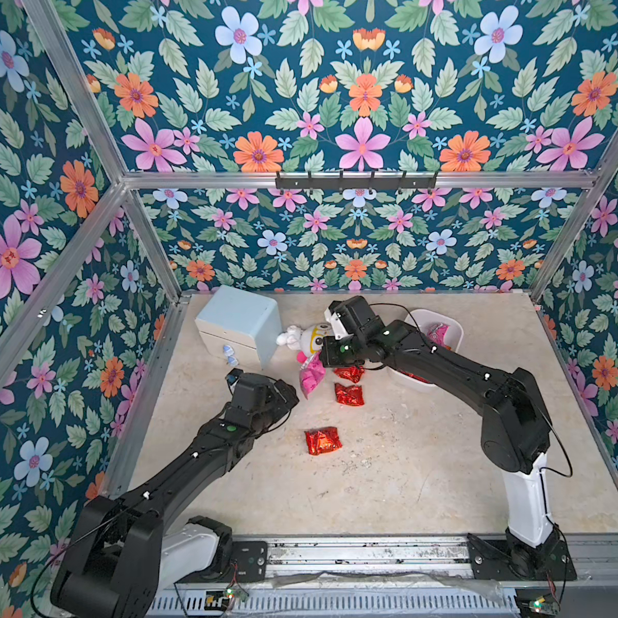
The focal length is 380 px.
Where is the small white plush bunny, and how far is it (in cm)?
(290, 337), 105.7 cm
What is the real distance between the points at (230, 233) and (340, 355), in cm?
54.8
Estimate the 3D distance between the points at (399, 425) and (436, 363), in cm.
38.9
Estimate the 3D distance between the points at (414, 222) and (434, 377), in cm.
60.6
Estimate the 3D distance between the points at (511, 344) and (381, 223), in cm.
52.0
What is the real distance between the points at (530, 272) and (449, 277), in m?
0.258
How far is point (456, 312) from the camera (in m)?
1.183
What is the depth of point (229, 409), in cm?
67.8
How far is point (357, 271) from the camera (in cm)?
120.2
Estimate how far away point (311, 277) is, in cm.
122.0
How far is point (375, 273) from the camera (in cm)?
120.6
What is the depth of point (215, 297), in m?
1.006
